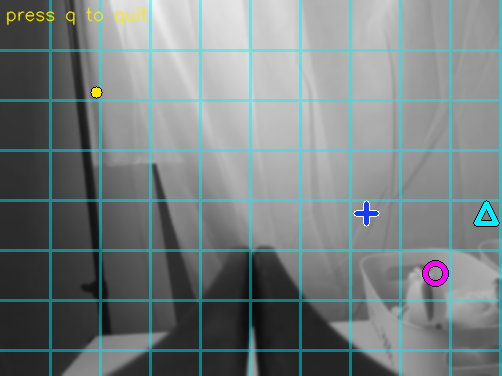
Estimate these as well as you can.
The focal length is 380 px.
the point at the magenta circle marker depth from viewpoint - 0.670m.
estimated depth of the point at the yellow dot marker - 0.978m.
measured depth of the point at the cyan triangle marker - 0.815m.
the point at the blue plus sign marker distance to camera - 0.849m.
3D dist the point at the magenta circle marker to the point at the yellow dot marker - 0.854m.
